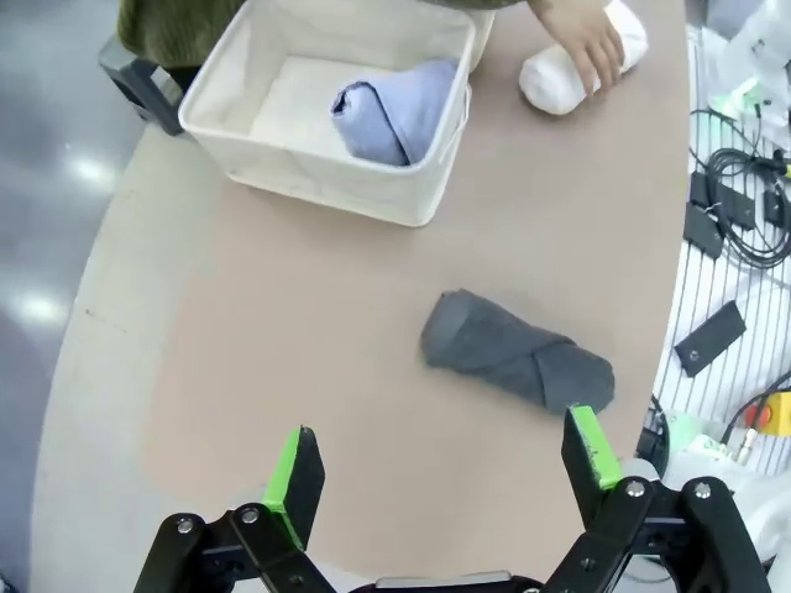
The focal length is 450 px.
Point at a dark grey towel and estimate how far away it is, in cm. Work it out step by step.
Position in the image: (471, 336)
Edges: (507, 389), (534, 326)
Apparent size = sqrt((534 - 507)^2 + (389 - 326)^2) = 69 px
Physical size: about 6.8 cm
Distance from the camera = focal length * physical size / apparent size = 450 * 6.8 / 69 = 44.3 cm
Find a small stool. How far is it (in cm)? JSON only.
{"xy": [127, 71], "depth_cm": 119.8}
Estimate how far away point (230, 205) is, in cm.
54.4
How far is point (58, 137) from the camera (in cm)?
165.9
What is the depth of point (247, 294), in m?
0.525
